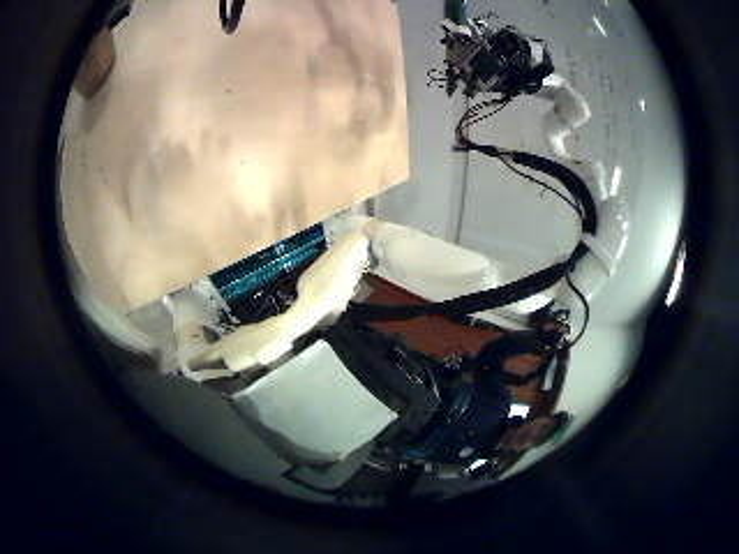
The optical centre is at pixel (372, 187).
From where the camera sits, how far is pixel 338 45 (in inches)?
15.34

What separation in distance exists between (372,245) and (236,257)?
30.2cm

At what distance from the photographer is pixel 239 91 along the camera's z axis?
240 mm

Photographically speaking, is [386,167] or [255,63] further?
[386,167]

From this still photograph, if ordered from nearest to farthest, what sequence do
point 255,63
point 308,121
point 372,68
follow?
point 255,63 < point 308,121 < point 372,68

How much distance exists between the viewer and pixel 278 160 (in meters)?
0.33

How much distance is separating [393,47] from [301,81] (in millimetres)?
485

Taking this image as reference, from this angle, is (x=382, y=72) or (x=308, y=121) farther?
(x=382, y=72)

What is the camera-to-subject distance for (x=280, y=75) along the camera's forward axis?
0.29 meters

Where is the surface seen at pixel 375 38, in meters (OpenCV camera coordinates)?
(0.011, -0.527, 0.497)

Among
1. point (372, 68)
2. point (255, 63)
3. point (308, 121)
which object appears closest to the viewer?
point (255, 63)

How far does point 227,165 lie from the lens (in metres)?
0.25

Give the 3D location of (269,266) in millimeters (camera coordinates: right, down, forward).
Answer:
(-261, 201, 379)

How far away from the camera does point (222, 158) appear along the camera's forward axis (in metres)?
0.24

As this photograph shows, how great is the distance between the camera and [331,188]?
1.493 feet

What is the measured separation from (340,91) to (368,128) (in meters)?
0.15

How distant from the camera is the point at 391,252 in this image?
0.35 m

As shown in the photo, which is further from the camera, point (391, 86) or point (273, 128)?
point (391, 86)

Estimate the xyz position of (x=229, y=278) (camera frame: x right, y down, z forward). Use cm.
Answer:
(-32.7, 20.9, 29.9)

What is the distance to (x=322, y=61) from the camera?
1.197 ft

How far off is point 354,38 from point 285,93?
31.0cm

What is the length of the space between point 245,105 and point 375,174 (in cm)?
43.7

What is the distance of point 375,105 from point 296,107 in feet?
0.96
